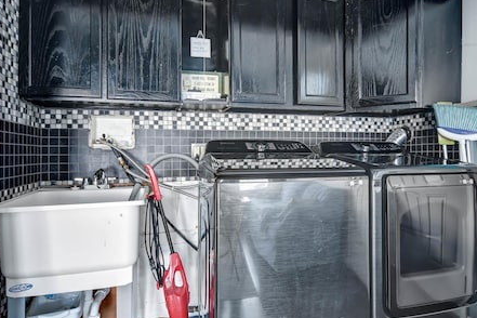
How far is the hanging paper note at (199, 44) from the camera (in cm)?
233.0
